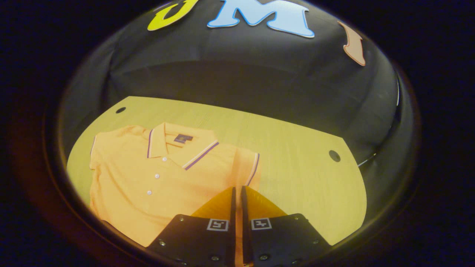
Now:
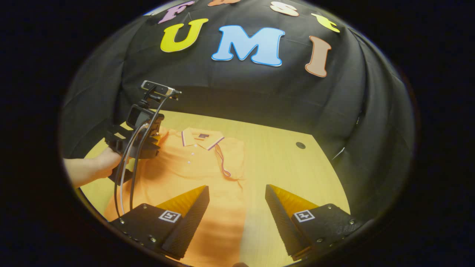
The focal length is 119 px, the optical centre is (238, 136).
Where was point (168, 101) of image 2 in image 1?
[149, 85]
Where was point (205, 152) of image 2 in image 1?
[179, 175]
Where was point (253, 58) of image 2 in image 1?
[270, 23]
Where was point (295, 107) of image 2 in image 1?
[329, 99]
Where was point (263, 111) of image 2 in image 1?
[285, 99]
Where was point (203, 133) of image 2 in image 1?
[183, 133]
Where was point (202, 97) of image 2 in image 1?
[192, 76]
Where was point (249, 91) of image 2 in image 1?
[265, 66]
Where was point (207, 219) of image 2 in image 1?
out of view
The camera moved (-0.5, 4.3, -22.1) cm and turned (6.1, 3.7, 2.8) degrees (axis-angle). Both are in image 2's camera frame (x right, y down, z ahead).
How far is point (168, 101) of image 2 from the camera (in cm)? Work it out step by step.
Same point in image 1: (149, 85)
Lens distortion: too large to triangulate
Depth by eye: about 59.6 cm
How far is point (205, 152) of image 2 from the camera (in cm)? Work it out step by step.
Same point in image 1: (179, 175)
Lens distortion: too large to triangulate
Depth by eye: about 38.1 cm
